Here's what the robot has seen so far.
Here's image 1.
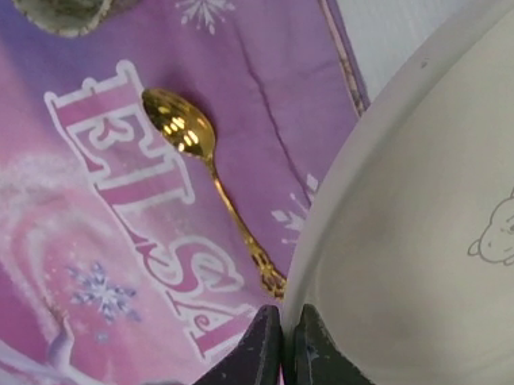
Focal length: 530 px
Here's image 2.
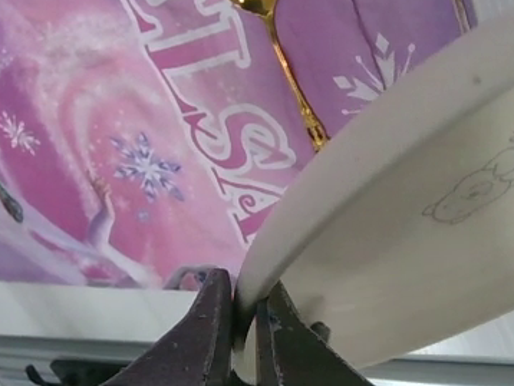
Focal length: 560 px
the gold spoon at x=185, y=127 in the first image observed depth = 31 centimetres
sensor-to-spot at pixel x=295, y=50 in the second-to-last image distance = 28 centimetres
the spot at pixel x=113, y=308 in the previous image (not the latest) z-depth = 44 centimetres
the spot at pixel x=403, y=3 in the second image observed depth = 28 centimetres
